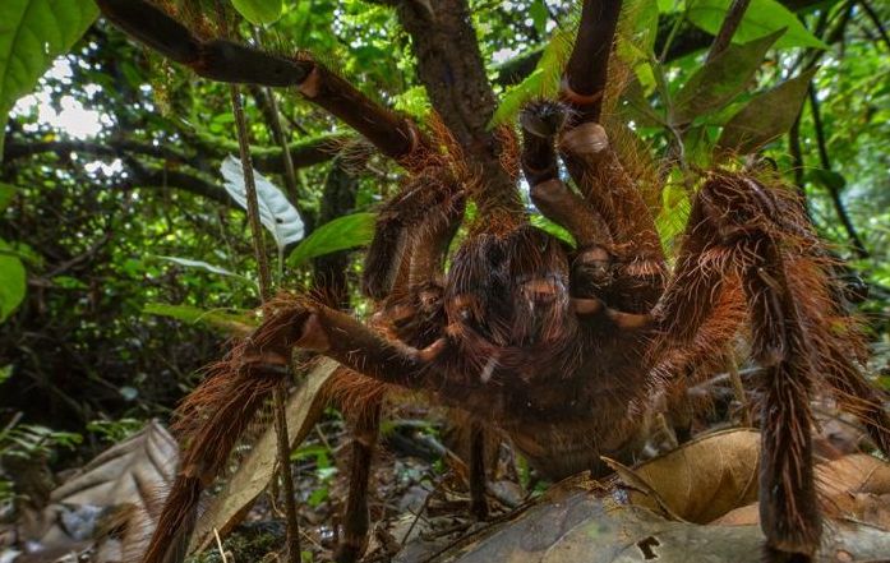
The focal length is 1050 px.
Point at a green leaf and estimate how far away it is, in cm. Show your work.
Position in the image: (204, 317)
Edges: (143, 307), (256, 324)
Size in the image = √((256 - 143)² + (324 - 307)²) = 114 px
Real size ≈ 6.0 cm
Distance from the camera = focal length · real size / size in the image = 1050 · 6.0 / 114 = 55.3 cm
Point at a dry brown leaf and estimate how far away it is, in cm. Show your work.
Position in the image: (263, 458)
Edges: (196, 549), (336, 363)
Size in the image = √((336 - 196)² + (549 - 363)²) = 233 px
Real size ≈ 10.7 cm
Distance from the camera = focal length · real size / size in the image = 1050 · 10.7 / 233 = 48.2 cm
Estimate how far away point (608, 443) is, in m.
0.469
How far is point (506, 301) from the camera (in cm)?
45.9
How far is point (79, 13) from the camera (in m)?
0.406
